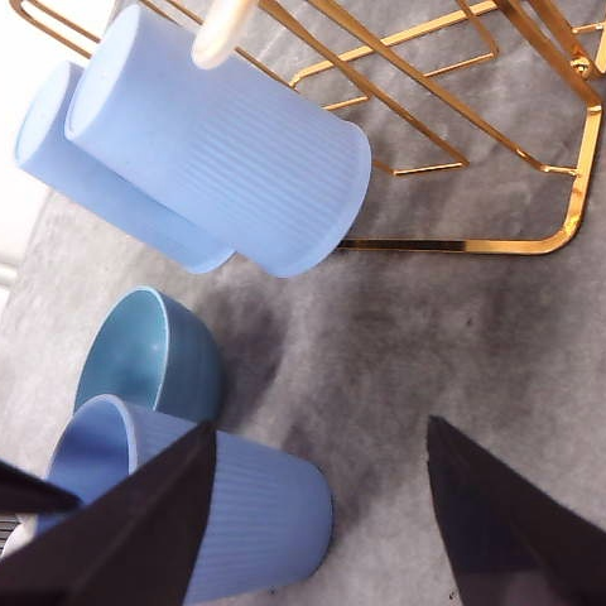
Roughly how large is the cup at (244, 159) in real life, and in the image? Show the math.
Actual size ≈ 12.0 cm
Opposite edges: (88, 69), (351, 221)
Size in the image = √((351 - 88)² + (221 - 69)²) = 304 px
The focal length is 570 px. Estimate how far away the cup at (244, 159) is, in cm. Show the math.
Distance = focal length × actual size / size in the image = 570 × 12.0 / 304 = 22.5 cm
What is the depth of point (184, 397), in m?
0.302
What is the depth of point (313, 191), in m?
0.236
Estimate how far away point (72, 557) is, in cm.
7.3
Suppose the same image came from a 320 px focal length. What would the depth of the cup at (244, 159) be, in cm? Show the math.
Distance = focal length × actual size / size in the image = 320 × 12.0 / 304 = 12.6 cm
